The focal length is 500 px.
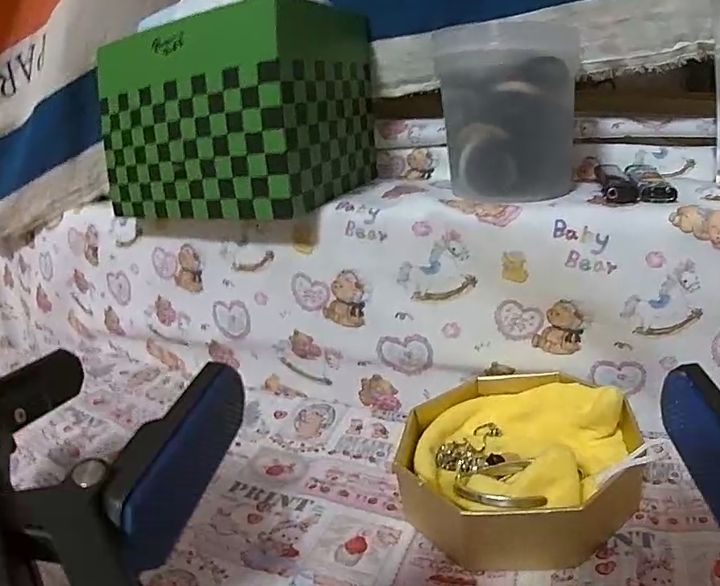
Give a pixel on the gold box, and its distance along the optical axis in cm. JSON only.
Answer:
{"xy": [523, 526], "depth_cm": 17.9}

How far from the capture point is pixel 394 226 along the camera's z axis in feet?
0.930

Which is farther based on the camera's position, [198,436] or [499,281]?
[499,281]

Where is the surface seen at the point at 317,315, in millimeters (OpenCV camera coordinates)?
(-28, 15, 322)

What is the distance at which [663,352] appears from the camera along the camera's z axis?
0.238 metres

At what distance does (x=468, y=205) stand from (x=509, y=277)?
0.047 metres

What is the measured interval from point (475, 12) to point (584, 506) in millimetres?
326

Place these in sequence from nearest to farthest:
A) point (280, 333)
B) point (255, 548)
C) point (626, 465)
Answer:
point (626, 465), point (255, 548), point (280, 333)

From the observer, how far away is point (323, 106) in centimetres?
29.7

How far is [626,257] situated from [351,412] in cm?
20.3

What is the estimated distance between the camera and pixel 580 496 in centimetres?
18.1

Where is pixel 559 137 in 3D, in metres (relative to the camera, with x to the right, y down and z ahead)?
(0.114, -0.089, 0.258)

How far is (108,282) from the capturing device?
40.9 centimetres

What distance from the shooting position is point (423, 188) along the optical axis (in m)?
0.321

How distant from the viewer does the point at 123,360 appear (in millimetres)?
438

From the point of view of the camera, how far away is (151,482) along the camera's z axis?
0.244 feet

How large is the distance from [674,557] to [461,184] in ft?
0.777

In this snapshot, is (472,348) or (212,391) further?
(472,348)
